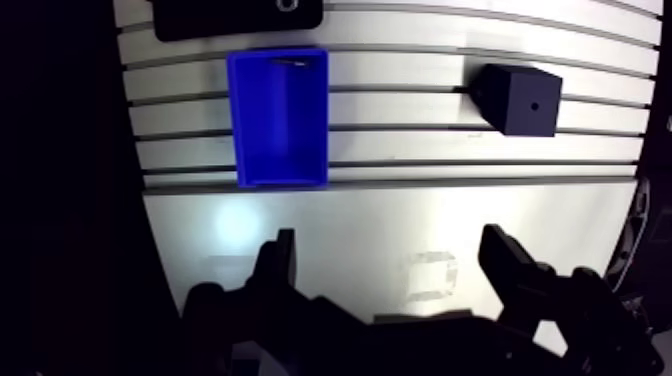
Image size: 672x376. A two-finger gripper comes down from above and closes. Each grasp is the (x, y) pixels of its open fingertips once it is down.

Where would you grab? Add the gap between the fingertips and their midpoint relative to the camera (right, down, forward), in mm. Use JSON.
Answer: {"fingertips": [[301, 114], [344, 115]], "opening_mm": 48, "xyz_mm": [2, -85, 422]}

